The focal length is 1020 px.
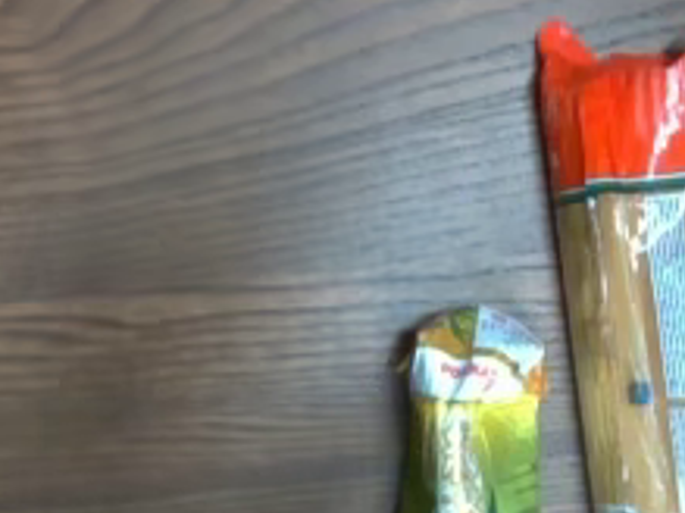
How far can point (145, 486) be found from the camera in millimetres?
400

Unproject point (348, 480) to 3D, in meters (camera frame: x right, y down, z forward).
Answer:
(0.003, 0.088, 0.401)

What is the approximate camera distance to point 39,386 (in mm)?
401

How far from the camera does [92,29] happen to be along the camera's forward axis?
1.335ft

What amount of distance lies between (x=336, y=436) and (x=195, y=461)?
5.5 centimetres

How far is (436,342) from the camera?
36.6cm

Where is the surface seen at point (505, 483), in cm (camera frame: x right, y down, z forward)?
(5.8, 8.1, 35.8)

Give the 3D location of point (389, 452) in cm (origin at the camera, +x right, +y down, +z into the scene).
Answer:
(1.9, 7.7, 40.2)

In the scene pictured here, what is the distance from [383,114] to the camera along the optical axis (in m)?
0.41

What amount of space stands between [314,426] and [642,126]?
17.0 centimetres

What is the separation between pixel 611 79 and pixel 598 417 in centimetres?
12.7

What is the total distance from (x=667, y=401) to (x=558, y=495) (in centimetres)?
7.1

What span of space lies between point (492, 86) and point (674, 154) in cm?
8.5

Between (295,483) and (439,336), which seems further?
(295,483)

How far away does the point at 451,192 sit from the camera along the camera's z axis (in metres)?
0.41

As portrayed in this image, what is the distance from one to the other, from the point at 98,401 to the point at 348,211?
0.12 metres

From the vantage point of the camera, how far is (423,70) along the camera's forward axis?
408 millimetres

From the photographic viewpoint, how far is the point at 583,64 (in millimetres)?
397

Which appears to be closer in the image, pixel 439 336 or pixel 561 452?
pixel 439 336

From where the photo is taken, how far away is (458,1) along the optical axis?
410 millimetres
